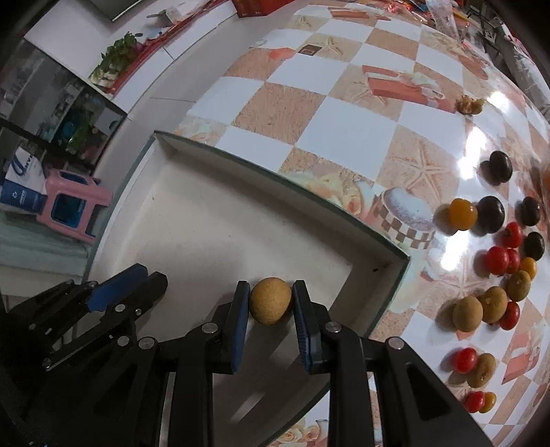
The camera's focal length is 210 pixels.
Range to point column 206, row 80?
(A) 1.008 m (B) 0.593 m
(A) 1.008 m
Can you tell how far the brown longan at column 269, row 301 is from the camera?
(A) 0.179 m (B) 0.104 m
(B) 0.104 m
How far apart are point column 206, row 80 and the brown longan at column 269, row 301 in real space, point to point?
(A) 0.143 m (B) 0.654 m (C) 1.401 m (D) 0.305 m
(C) 1.401 m
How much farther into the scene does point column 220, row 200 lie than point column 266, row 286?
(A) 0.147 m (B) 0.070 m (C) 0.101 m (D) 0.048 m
(D) 0.048 m
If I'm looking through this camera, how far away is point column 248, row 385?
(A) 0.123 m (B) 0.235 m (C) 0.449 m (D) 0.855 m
(A) 0.123 m
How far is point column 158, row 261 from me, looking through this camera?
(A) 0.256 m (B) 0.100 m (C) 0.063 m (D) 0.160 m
(D) 0.160 m
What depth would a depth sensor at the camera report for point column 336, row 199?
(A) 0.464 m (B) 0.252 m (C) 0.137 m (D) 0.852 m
(C) 0.137 m
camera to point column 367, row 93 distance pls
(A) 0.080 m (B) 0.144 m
(B) 0.144 m
